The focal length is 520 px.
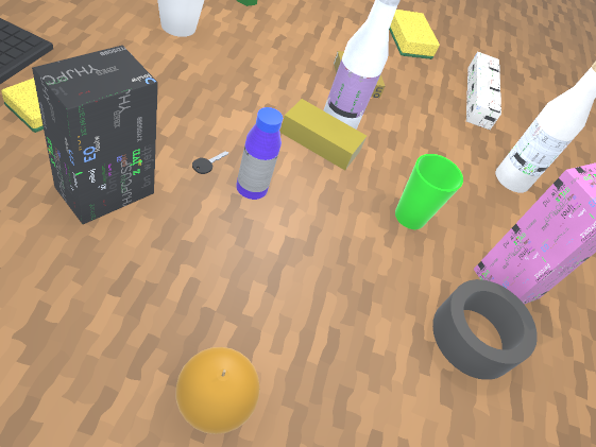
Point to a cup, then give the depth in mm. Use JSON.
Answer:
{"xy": [177, 7], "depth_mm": 818}

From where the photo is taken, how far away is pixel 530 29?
120.7 centimetres

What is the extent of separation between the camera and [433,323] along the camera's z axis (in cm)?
63.4

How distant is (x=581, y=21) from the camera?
4.276 ft

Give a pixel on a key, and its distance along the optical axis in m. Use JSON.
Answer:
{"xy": [206, 164], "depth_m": 0.704}

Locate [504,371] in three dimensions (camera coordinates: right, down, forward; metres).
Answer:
(0.235, 0.169, 0.590)

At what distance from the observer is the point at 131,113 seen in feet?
1.731

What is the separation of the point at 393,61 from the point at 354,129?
28.2 centimetres

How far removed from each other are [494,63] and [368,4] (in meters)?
0.293

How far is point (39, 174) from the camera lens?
2.075ft

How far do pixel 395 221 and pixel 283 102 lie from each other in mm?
269

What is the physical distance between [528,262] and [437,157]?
0.176 metres

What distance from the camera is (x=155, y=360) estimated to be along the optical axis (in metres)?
0.528

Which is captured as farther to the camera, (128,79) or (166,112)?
(166,112)

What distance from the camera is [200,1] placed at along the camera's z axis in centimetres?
82.7

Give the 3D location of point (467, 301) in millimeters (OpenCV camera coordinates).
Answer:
(211, 96, 640)

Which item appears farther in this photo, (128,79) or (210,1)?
(210,1)

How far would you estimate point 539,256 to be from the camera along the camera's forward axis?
607 mm
